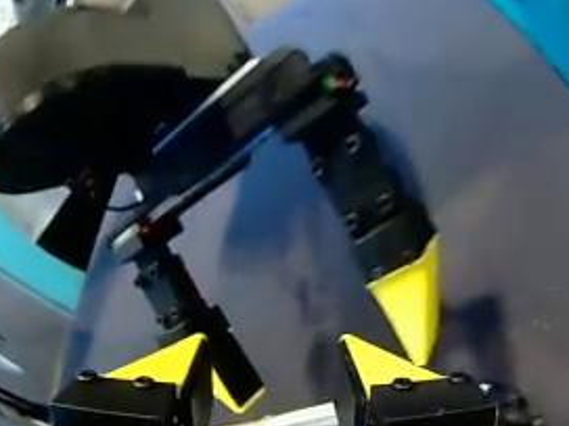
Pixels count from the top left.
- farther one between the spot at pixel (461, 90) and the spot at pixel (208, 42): the spot at pixel (461, 90)
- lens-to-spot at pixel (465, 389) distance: 8.6 centimeters
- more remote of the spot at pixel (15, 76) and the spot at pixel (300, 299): the spot at pixel (300, 299)
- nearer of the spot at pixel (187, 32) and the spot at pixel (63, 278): the spot at pixel (187, 32)
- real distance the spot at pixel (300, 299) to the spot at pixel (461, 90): 21.6 centimeters
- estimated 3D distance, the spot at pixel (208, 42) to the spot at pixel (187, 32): 1.0 centimeters
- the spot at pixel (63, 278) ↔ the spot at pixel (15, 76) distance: 273.3 centimeters
